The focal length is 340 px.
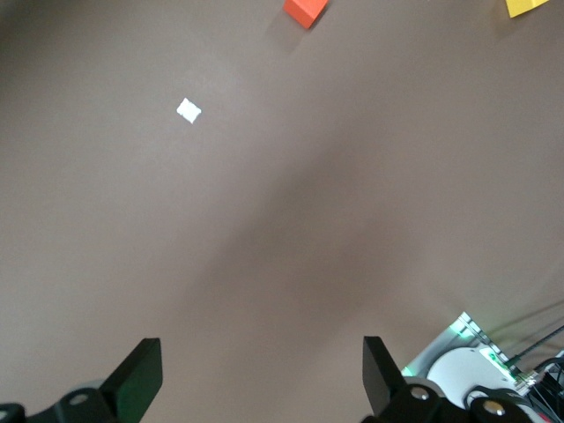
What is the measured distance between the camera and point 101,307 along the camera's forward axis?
564 millimetres

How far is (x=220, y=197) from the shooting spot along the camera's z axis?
0.558 metres

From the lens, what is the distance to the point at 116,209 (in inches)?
21.07

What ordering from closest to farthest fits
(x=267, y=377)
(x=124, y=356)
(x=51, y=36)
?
(x=51, y=36), (x=124, y=356), (x=267, y=377)

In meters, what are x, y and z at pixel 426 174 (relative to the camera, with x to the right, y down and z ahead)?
(0.255, -0.072, 0.610)

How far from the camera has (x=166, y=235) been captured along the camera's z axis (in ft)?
1.825

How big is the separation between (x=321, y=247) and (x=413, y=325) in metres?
0.259

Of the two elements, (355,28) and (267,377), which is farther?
(267,377)

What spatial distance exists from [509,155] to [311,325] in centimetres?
48.6

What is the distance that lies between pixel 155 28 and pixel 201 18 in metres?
0.068

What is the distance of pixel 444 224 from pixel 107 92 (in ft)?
2.001

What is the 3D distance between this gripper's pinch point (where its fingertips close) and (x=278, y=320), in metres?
0.475

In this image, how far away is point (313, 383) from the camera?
0.663 meters

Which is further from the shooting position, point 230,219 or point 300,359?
point 300,359

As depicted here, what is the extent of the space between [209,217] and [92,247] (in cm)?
19.1

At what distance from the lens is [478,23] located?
0.567m

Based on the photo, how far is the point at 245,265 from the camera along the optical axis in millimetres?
589

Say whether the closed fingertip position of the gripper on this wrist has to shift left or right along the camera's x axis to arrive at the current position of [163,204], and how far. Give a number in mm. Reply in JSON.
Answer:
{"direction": "left", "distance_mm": 184}

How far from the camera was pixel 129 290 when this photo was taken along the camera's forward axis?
565 mm

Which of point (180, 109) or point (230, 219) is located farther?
point (230, 219)

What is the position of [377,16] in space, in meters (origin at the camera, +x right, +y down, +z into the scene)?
(0.148, -0.317, 0.539)

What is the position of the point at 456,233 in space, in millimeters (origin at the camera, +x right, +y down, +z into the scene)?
(325, 35, 645)

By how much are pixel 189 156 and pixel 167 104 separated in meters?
0.083

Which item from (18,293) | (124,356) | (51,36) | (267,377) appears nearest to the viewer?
(51,36)

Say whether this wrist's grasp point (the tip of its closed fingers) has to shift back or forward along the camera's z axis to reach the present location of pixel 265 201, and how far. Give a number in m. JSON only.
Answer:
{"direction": "forward", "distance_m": 0.407}

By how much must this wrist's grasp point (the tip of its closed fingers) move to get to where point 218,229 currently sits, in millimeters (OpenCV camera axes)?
(-99, -39, 404)

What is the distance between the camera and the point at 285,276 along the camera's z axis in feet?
1.987
